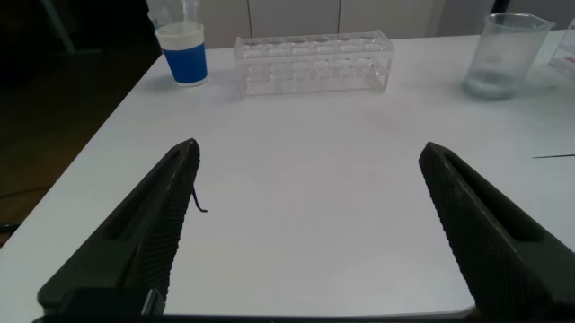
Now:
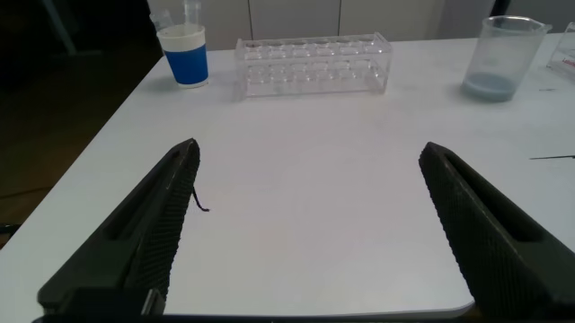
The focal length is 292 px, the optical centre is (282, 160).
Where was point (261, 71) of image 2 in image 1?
[261, 69]
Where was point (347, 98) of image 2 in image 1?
[347, 96]
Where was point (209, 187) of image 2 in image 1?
[209, 187]
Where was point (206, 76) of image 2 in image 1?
[205, 75]
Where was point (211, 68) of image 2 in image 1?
[210, 67]
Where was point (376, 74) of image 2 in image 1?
[377, 73]
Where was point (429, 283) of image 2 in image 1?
[431, 283]
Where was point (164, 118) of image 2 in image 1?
[163, 117]
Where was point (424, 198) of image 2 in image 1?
[424, 198]
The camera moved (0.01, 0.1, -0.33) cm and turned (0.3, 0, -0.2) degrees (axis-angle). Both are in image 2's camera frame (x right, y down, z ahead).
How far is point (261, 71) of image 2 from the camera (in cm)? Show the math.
Match in image 1: (261, 69)
Lens distortion: small
With the camera's turn undone = (261, 69) rotated by (-0.3, 0, 0.2) degrees = (261, 71)
Disparity in x = 261 - 261 = 0 px, too small to triangulate
Depth ≈ 46.1 cm
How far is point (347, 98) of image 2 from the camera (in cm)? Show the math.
Match in image 1: (347, 96)
Lens distortion: small
With the camera's turn undone = (347, 96) rotated by (-0.3, 0, 0.2) degrees = (347, 98)
Disparity in x = 347 - 347 = 0 px, too small to triangulate
Depth ≈ 46.6 cm
